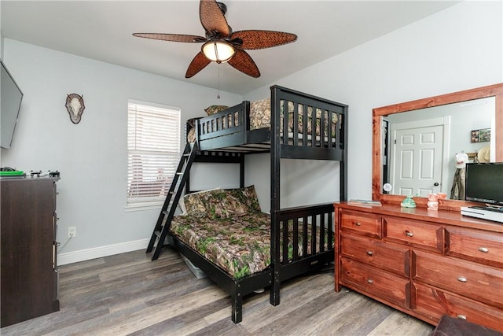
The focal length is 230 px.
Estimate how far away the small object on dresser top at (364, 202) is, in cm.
214.3
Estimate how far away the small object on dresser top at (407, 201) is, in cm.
196.7
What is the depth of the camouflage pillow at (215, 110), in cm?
302.3
